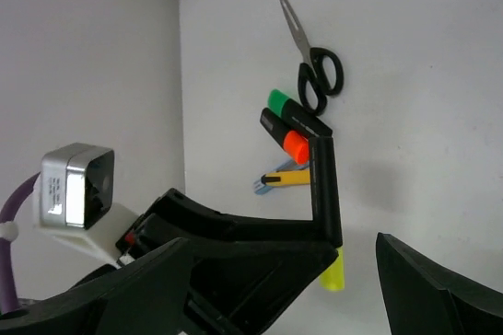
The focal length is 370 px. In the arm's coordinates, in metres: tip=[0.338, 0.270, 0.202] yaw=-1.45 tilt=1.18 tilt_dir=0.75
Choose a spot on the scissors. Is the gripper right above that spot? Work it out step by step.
Scissors: pixel (311, 71)
Spot straight below the gripper: (494, 216)
Offset right in the picture ≈ -0.177 m
Offset up in the picture ≈ 0.141 m
Picture right, in the arm's axes = (cos(yaw), sin(yaw)) = (cos(-1.45), sin(-1.45)) = (0.121, -0.993)
Picture up, in the arm's axes = (-sin(yaw), cos(yaw)) = (0.993, 0.121)
Move = offset right · picture right + offset up · picture up = -0.177 · (0.121, -0.993) + 0.141 · (0.993, 0.121) = (0.119, 0.193) m
New position = tip + move = (0.338, 0.270) + (0.119, 0.193) = (0.457, 0.463) m
Length of the move = √(0.119² + 0.193²) = 0.227 m
Lined up (within 0.02 m)? 0.227 ≥ 0.02, so no
